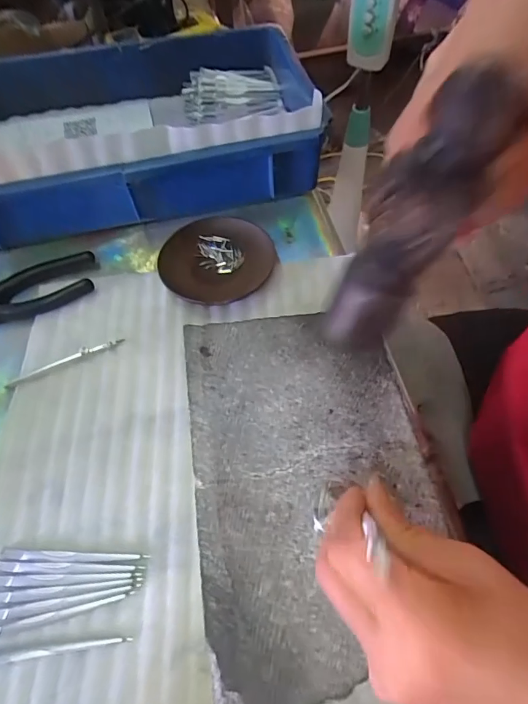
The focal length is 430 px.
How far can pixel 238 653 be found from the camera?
23.1 cm

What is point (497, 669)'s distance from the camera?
0.512 ft

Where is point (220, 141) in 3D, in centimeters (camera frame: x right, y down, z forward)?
(-4.3, -20.5, 42.2)

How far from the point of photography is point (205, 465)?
0.931 feet

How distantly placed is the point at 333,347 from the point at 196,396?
0.360 ft

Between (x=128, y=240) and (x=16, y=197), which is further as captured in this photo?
(x=128, y=240)

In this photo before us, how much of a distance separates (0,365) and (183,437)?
194 mm

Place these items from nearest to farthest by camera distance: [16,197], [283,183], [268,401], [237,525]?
[237,525] → [268,401] → [16,197] → [283,183]

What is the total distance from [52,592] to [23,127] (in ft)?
1.924

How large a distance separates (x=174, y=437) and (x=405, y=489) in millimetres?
182

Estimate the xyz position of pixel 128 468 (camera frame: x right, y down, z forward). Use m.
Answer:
(-0.108, 0.093, 0.341)

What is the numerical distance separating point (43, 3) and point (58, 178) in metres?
0.559

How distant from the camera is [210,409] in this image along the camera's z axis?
30.4cm

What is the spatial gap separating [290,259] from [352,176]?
59.6 centimetres

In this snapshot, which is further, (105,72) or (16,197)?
(105,72)

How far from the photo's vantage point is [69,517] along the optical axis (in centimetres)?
32.3

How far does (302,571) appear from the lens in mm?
250

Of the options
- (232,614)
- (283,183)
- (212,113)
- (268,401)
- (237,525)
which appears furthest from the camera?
(212,113)

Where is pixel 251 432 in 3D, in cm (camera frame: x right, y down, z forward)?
(-0.9, 5.5, 29.5)

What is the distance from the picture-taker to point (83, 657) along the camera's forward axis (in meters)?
0.279

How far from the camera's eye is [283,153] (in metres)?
0.431

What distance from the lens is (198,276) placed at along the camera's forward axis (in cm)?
43.9

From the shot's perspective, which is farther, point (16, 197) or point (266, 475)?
point (16, 197)
